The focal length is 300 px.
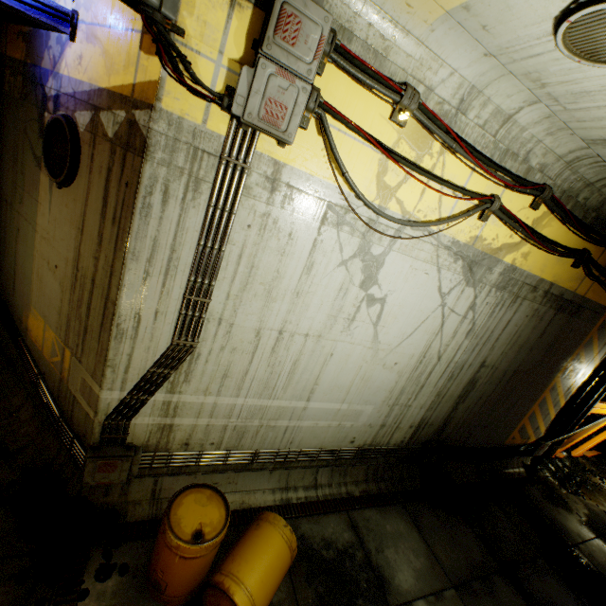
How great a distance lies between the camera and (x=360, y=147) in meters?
3.58

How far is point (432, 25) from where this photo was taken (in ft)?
10.0

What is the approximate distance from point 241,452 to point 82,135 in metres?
4.98

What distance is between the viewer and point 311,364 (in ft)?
15.9

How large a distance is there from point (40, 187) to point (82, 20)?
2155mm

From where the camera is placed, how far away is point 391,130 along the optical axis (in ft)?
11.9

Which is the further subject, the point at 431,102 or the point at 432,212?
the point at 432,212

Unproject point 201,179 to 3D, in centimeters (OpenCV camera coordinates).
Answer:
(-107, -129, 317)

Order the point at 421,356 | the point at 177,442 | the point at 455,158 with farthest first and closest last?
the point at 421,356
the point at 177,442
the point at 455,158

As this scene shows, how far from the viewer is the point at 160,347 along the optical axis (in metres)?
3.84

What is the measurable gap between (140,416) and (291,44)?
4694 millimetres

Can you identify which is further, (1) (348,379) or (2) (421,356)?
(2) (421,356)

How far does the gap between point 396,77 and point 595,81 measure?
6.30ft

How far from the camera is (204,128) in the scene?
9.80ft

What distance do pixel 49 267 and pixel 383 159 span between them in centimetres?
481

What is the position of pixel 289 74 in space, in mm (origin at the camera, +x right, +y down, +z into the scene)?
(-130, -2159, 2861)

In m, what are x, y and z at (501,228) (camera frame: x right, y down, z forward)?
(3.22, -1.21, 4.92)

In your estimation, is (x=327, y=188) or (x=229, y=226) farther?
(x=327, y=188)

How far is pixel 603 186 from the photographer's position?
505cm

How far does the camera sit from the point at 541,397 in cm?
811

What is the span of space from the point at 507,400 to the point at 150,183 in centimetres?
878

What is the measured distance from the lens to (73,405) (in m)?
4.32

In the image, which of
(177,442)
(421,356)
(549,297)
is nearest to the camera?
(177,442)
